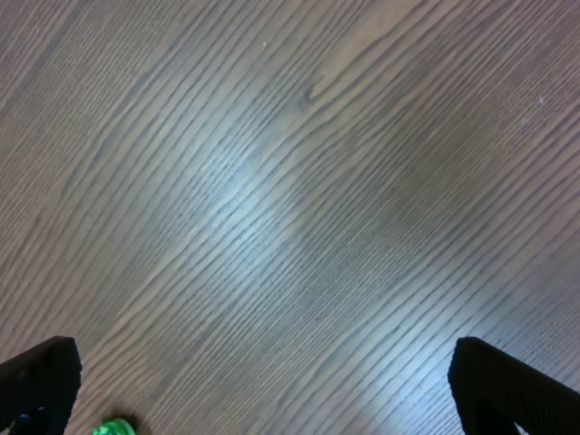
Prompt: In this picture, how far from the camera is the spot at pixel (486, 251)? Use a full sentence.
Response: Judging by eye, the spot at pixel (486, 251) is 34 cm from the camera.

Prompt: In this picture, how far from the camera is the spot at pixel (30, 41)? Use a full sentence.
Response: Judging by eye, the spot at pixel (30, 41) is 33 cm from the camera.

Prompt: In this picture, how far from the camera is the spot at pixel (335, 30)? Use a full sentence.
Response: Judging by eye, the spot at pixel (335, 30) is 32 cm from the camera.

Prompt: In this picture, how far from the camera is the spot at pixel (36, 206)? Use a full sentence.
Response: Judging by eye, the spot at pixel (36, 206) is 35 cm from the camera.

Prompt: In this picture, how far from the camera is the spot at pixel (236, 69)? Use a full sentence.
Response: Judging by eye, the spot at pixel (236, 69) is 33 cm from the camera.

